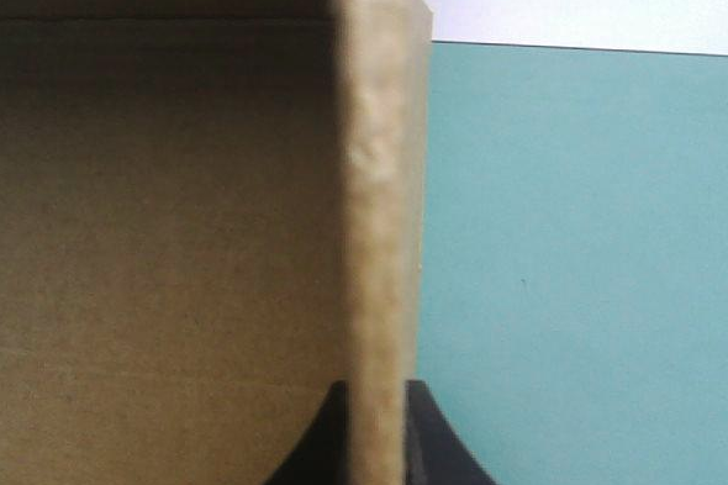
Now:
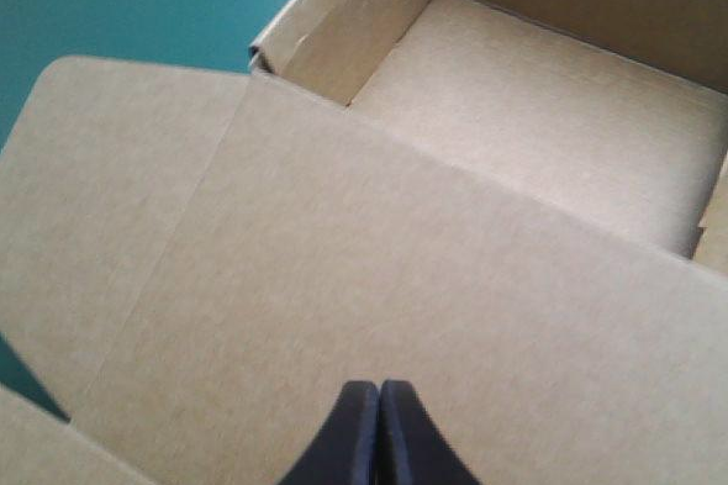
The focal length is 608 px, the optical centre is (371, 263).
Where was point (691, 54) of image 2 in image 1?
out of view
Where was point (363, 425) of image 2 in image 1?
on the gripper
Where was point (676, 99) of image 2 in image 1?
out of view
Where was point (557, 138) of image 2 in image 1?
out of view
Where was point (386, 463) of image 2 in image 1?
on the gripper
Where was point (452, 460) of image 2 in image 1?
on the gripper
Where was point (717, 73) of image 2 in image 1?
out of view
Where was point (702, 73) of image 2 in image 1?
out of view
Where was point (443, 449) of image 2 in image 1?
on the gripper
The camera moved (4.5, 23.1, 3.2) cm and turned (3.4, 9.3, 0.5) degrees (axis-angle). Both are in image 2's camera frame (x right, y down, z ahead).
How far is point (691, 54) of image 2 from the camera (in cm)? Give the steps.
Same point in image 1: out of view, so can't triangulate
Estimated depth ≈ 36.7 cm
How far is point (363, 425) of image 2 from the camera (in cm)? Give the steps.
Same point in image 1: it moves with the camera, so can't triangulate
Estimated depth ≈ 9.8 cm
